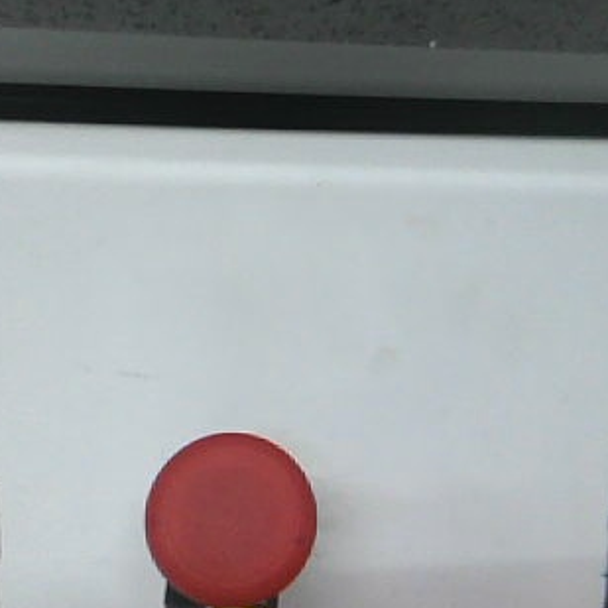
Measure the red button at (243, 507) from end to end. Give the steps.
Actual size ≈ 3.8 cm
Opposite edges: (170, 581), (292, 458)
Apparent size = √((292 - 170)² + (581 - 458)²) = 173 px
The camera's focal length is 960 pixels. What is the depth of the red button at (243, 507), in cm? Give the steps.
Depth = focal length · actual size / apparent size = 960 · 3.8 / 173 = 21.1 cm
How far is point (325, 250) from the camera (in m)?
0.327
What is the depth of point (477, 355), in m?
0.319
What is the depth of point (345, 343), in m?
0.315
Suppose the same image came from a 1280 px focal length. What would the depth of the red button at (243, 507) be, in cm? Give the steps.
Depth = focal length · actual size / apparent size = 1280 · 3.8 / 173 = 28.1 cm
